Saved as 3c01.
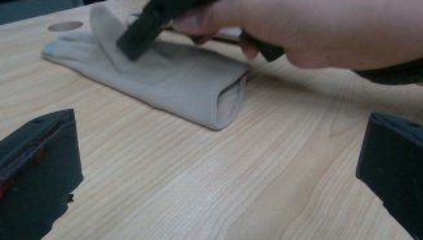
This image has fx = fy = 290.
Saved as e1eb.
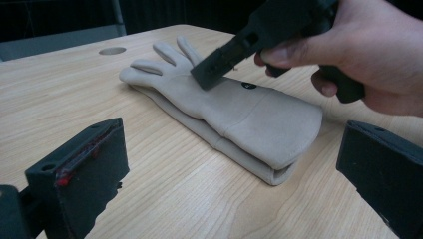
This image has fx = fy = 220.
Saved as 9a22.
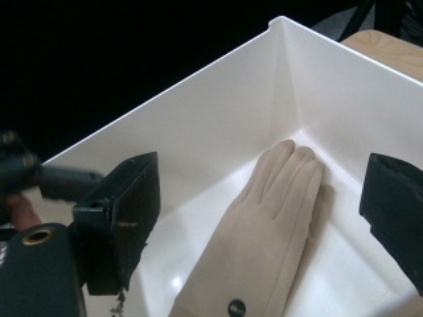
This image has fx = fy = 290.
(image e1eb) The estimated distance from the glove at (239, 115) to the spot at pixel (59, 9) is 163 cm.
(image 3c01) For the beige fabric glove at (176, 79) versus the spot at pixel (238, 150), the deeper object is the beige fabric glove at (176, 79).
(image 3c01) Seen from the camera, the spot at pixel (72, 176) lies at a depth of 9 cm.
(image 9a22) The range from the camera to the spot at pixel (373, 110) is 20 cm.
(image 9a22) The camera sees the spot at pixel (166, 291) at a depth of 28 cm.
